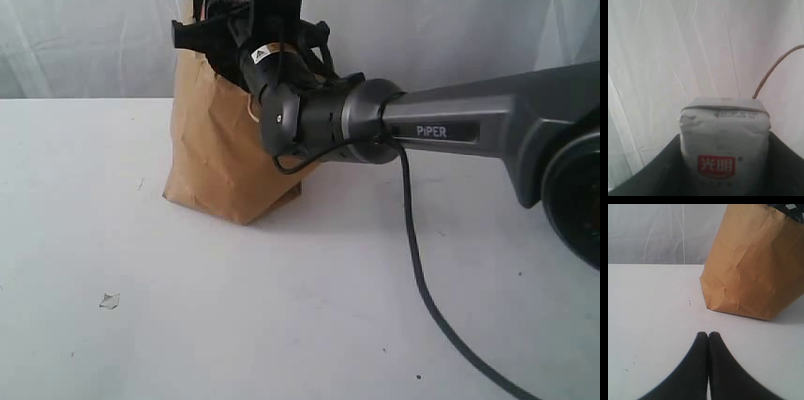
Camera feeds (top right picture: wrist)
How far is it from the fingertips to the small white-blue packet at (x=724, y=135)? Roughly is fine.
3 cm
